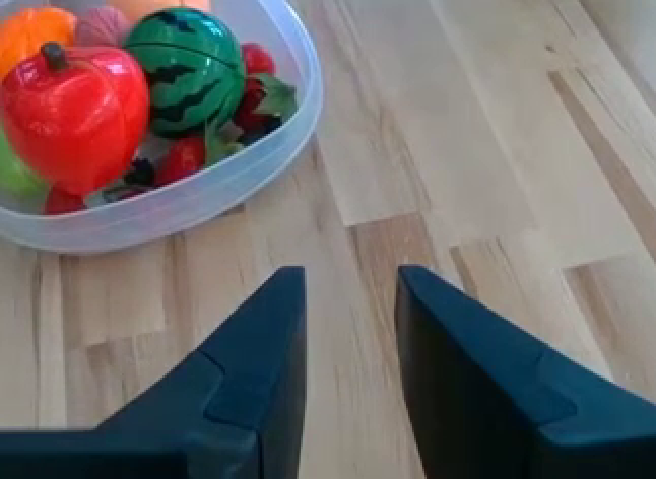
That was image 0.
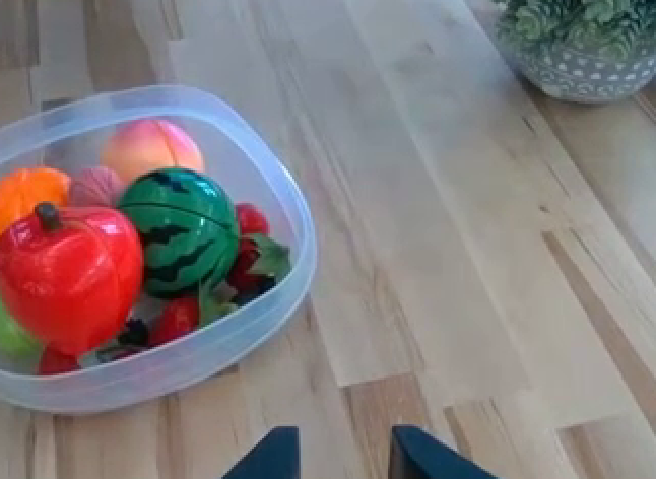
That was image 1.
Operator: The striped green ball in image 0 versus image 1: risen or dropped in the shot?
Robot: risen
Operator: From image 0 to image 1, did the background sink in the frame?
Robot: yes
